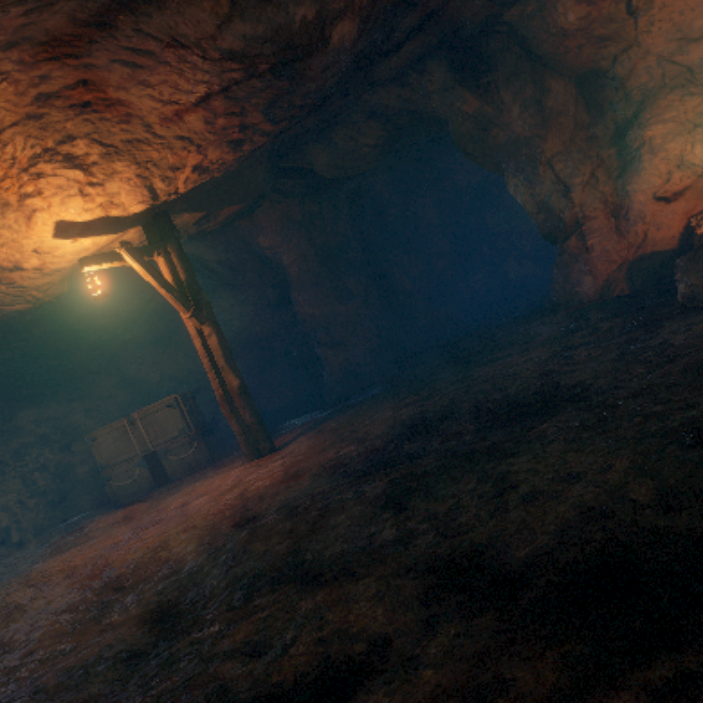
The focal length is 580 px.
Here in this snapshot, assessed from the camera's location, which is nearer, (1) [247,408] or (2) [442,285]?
(1) [247,408]

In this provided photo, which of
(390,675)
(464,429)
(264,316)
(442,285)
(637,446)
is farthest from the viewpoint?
(442,285)

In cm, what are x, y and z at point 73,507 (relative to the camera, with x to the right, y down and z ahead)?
(-672, 377, 1450)

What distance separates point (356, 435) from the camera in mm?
8526

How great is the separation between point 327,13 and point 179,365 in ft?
39.1

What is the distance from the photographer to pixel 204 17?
222 inches

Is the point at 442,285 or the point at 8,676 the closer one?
the point at 8,676

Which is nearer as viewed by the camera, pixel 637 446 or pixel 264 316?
pixel 637 446

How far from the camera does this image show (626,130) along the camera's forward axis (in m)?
9.62

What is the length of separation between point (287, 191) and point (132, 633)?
1011 cm

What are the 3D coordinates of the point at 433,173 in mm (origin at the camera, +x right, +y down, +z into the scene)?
(2344, -5012, 16008)

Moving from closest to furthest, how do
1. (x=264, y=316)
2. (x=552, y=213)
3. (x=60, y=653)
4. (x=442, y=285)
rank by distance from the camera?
(x=60, y=653)
(x=552, y=213)
(x=264, y=316)
(x=442, y=285)

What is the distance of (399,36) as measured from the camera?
8.49m

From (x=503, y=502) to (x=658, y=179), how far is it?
25.5 feet

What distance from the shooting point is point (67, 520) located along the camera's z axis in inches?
564

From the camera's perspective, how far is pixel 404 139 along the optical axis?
1242 cm

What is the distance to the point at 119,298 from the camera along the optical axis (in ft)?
51.1

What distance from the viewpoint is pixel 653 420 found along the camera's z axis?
3.72 m

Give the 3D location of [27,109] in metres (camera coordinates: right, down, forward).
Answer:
(-3.83, -2.90, 7.01)

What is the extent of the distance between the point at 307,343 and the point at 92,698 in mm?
11972

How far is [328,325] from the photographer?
45.3ft

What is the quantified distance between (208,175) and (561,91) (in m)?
6.36

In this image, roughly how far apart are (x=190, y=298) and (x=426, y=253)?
9649mm
